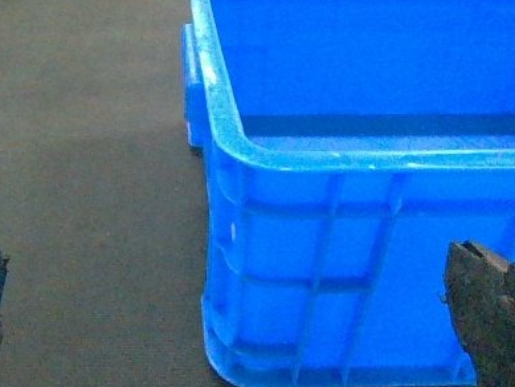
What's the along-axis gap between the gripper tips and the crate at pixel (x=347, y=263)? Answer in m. 0.116m
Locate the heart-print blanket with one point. Heart-print blanket not visible
